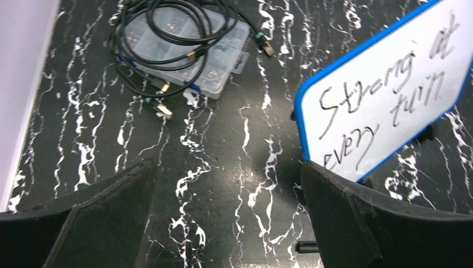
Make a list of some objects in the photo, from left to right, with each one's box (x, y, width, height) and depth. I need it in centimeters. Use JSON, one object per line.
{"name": "black cable", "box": [107, 0, 166, 101], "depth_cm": 36.6}
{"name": "clear plastic box", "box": [125, 7, 124, 92], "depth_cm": 38.4}
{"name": "small whiteboard", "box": [295, 0, 178, 182], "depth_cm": 24.9}

